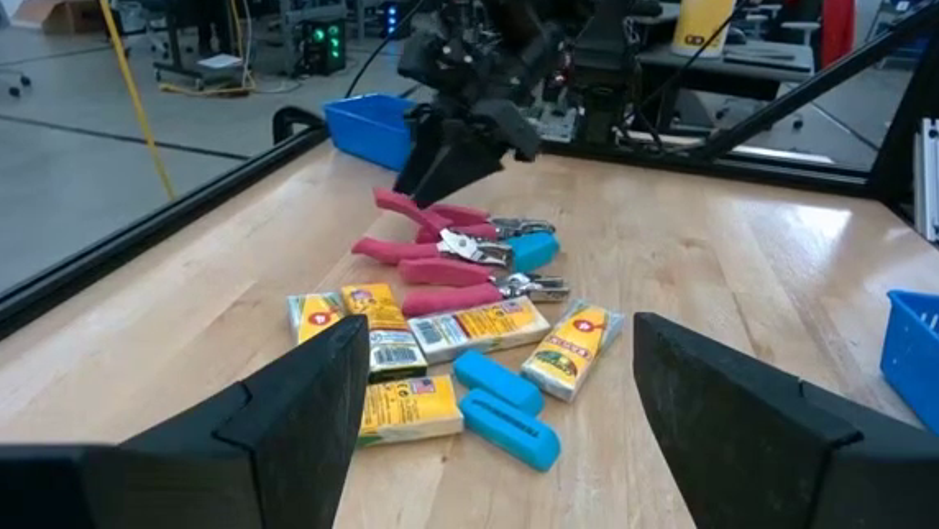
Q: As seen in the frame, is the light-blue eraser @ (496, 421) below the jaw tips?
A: yes
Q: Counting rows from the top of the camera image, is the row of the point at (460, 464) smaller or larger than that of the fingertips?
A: larger
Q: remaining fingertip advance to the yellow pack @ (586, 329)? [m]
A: 0.220
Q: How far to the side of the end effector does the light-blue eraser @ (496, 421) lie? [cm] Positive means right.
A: 1.6
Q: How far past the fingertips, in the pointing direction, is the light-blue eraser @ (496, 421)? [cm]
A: 13.8
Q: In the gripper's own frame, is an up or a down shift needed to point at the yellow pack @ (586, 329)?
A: down
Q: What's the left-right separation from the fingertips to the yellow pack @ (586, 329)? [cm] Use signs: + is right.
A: 8.3
